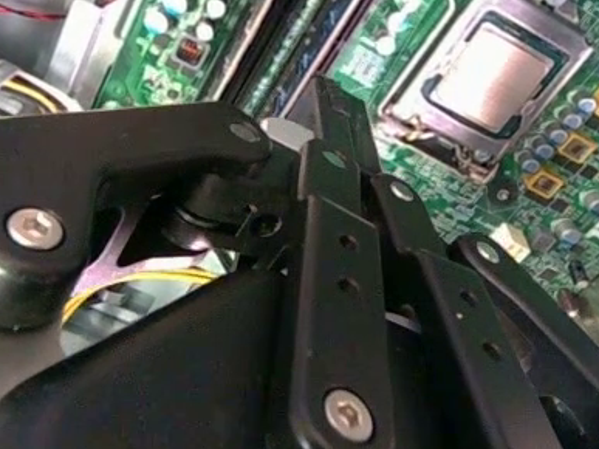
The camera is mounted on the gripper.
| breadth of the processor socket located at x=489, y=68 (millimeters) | 65 |
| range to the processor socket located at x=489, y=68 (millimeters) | 210 |
